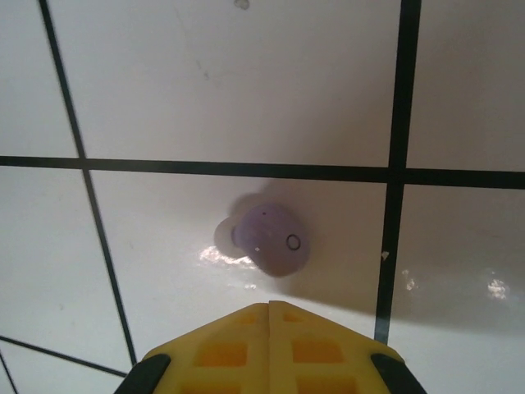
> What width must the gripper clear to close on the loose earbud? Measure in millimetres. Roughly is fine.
21 millimetres.
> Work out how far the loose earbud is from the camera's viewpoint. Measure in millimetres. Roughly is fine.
82 millimetres.
